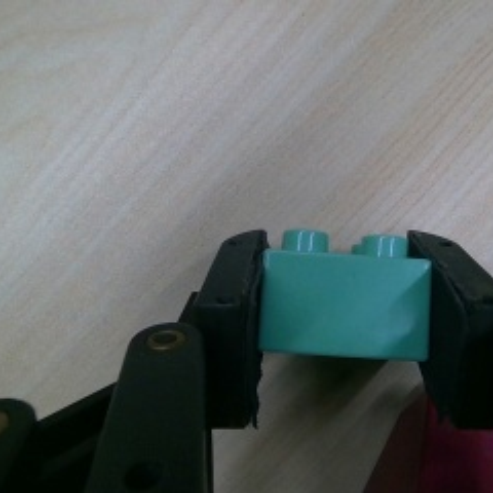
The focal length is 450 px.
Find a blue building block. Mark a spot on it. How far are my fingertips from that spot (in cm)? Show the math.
Where the fingertips would meet: at (335, 276), depth ≈ 11.4 cm
Blue building block: at (344, 302), depth ≈ 8.3 cm
Forward = object depth − fingertip depth = 8.3 − 11.4 = -3.1 cm
Right of the fingertips ≈ -0.1 cm
Down from the fingertips ≈ 0.3 cm
Distance = √(forward² + right² + down²) = √((-3.1)² + (-0.1)² + 0.3²) = 3.1 cm
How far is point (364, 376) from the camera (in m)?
0.112
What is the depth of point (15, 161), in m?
0.119
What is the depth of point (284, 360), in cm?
11.3
